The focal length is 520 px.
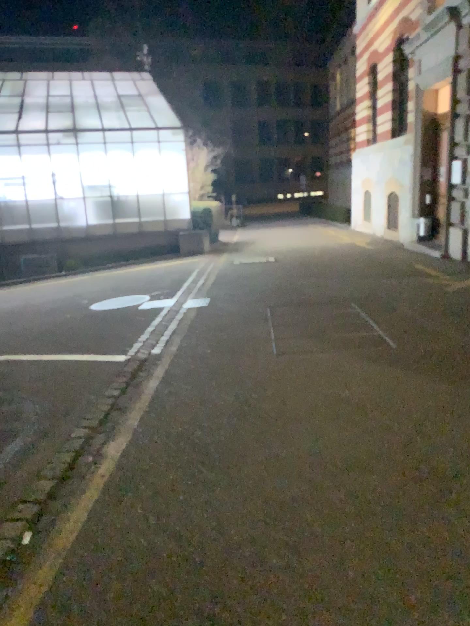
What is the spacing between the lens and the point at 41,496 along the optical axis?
9.14 feet

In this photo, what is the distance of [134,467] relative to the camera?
3.04 metres

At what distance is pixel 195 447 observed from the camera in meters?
3.22

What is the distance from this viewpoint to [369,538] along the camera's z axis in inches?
88.1

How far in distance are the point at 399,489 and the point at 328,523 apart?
465 millimetres

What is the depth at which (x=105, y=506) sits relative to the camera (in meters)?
2.66

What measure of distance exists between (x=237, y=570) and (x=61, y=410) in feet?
7.46

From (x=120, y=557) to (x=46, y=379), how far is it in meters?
2.69

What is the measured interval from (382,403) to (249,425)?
3.15 feet

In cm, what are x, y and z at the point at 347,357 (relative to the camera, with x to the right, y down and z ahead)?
(103, 46, 468)

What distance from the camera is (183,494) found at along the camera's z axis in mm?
2705

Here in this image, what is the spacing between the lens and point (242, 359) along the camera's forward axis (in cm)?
490

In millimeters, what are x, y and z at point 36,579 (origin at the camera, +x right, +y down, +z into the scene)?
(-820, 1137, 2145)

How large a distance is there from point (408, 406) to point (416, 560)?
5.19ft

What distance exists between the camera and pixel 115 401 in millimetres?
4125

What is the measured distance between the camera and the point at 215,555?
222cm

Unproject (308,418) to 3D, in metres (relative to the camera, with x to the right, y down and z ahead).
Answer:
(0.51, 0.76, 3.51)
